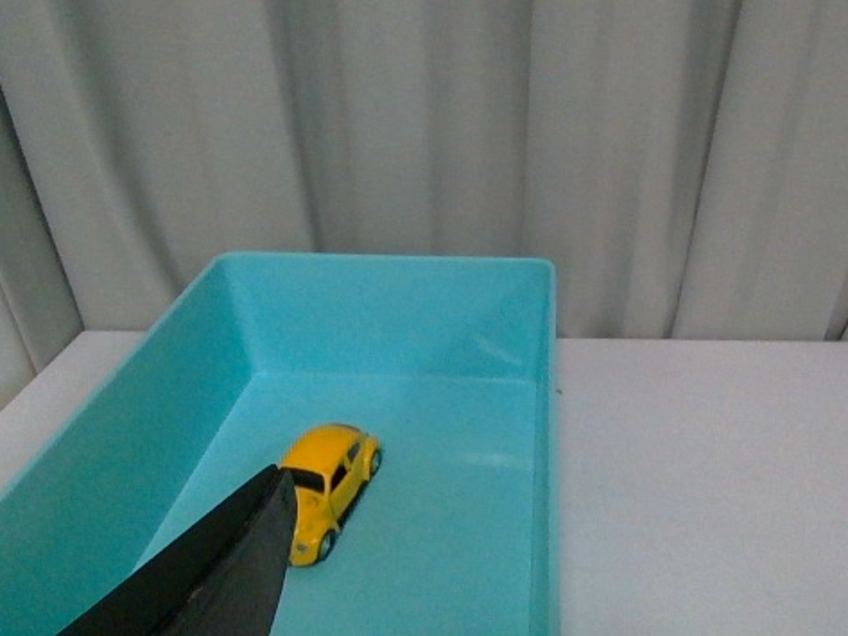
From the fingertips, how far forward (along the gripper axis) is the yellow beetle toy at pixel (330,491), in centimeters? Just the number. 20.6
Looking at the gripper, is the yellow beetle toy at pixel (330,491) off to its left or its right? left
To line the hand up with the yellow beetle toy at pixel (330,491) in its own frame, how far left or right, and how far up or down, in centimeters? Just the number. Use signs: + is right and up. -10.2, -19.9
